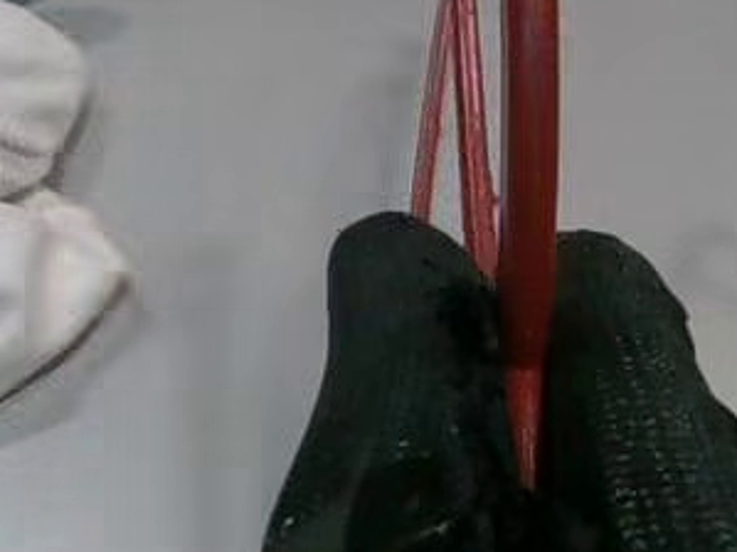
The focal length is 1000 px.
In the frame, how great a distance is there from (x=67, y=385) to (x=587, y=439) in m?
0.20

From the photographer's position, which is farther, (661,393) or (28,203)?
(28,203)

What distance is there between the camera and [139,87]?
0.36m

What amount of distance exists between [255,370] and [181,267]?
4.7 centimetres

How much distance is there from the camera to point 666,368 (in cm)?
7.0

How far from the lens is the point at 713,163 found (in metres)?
0.32

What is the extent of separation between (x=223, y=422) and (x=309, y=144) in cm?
12.1

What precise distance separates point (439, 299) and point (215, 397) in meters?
0.17

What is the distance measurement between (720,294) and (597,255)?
200 mm

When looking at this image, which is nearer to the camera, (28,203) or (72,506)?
(72,506)

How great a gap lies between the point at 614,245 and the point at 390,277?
0.067ft

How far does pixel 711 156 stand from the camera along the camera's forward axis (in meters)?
0.32

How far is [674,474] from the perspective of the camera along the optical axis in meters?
0.06

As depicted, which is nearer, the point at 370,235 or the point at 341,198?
the point at 370,235

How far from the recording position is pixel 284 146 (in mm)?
325

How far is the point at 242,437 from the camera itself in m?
0.23

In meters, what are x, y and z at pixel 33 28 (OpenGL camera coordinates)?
(-0.109, 0.081, -0.325)

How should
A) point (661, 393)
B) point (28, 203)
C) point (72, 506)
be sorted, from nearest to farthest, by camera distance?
1. point (661, 393)
2. point (72, 506)
3. point (28, 203)

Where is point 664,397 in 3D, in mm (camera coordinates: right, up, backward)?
(20, -8, -68)

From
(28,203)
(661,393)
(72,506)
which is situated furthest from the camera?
(28,203)

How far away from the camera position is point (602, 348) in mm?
72

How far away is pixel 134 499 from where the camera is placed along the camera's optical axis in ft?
0.71

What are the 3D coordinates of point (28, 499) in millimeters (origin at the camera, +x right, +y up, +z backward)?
(-70, -46, -217)
